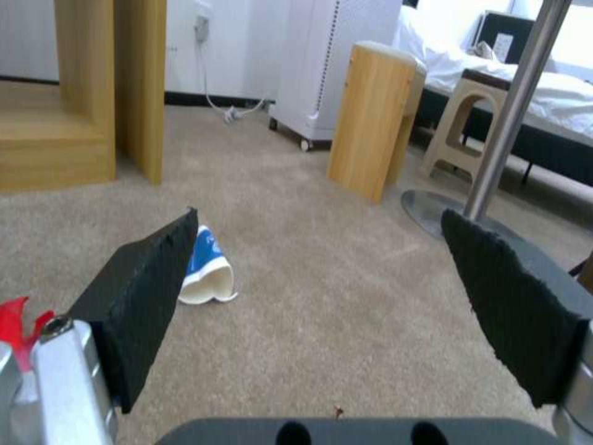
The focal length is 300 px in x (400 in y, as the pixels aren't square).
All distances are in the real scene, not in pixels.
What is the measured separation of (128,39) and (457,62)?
2.111 meters

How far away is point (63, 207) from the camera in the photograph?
0.654 metres

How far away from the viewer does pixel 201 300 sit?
1.773ft

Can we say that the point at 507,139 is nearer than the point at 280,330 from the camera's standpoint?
No

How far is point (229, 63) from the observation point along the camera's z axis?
170.6 centimetres

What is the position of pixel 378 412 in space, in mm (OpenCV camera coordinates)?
(130, 225, 471)

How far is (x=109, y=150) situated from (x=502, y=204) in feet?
6.380

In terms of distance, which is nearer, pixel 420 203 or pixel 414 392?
pixel 414 392

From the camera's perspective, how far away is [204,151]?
113.2 cm

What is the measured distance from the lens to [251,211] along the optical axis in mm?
873

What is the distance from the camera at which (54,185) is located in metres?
0.699

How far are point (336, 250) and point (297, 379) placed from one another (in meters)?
0.384

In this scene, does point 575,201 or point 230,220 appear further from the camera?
point 575,201

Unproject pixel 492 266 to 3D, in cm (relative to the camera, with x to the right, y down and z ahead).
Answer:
(6.1, 1.0, 9.2)

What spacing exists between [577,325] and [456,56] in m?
2.458

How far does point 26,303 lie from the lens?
456 millimetres

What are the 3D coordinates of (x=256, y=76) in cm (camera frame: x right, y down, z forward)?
(-25.1, -69.0, 187.9)

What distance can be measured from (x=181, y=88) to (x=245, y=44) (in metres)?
0.439

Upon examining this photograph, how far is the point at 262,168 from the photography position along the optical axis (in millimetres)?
1164

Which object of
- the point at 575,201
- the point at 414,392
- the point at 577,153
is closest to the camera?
the point at 414,392

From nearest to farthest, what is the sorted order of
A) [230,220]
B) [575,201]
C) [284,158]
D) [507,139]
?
[230,220] < [507,139] < [284,158] < [575,201]

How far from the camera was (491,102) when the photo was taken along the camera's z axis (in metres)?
1.781

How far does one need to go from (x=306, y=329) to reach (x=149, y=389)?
0.273m
